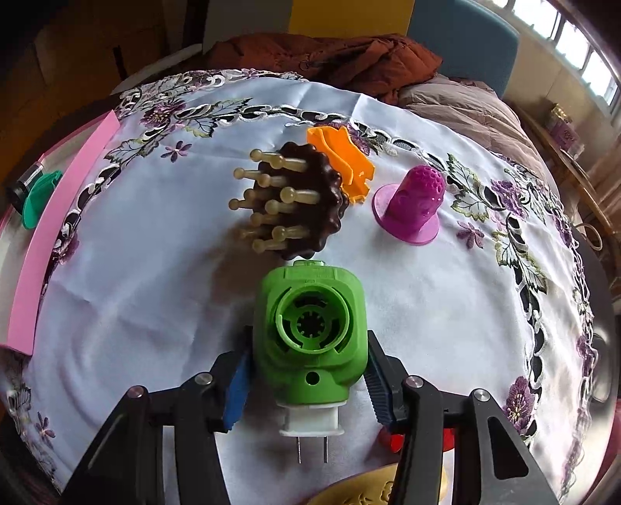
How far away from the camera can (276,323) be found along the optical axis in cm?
8.5

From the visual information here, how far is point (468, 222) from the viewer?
17.0cm

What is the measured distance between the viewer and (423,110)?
33.3 cm

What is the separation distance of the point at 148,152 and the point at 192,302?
0.527 feet

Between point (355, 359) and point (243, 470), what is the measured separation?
8.3 centimetres

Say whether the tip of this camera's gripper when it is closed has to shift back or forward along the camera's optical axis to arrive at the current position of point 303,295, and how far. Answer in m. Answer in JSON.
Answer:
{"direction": "back", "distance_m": 0.036}

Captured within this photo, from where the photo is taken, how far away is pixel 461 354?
4.85 inches

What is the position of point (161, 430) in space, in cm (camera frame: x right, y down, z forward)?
(-5.3, 5.7, 5.9)

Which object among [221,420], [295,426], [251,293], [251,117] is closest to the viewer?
[221,420]

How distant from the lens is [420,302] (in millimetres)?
136

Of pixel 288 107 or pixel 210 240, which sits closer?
pixel 210 240

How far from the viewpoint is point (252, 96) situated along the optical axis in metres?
0.225

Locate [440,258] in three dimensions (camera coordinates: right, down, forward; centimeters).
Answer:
(9.4, -1.0, 15.2)

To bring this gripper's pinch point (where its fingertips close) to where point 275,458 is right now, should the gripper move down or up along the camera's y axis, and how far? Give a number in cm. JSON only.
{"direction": "down", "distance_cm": 5.6}

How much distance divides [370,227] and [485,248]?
10.7cm

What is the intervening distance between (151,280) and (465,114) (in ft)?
1.733

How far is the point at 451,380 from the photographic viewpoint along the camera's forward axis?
4.55 inches

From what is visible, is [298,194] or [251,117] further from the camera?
[251,117]

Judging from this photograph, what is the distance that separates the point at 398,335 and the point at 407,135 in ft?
0.707

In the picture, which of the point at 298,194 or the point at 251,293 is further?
the point at 251,293

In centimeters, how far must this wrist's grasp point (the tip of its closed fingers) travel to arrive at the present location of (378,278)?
5.4

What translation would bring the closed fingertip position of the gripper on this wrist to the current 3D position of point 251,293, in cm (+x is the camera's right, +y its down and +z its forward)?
(-3.2, -2.5, -0.2)

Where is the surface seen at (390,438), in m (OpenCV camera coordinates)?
(0.040, 0.081, 0.091)

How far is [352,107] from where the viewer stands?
22.7 centimetres

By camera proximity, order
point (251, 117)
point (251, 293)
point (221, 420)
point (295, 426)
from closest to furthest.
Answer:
point (221, 420)
point (295, 426)
point (251, 293)
point (251, 117)

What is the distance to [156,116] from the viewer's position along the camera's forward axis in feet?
0.679

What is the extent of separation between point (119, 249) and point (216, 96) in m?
0.228
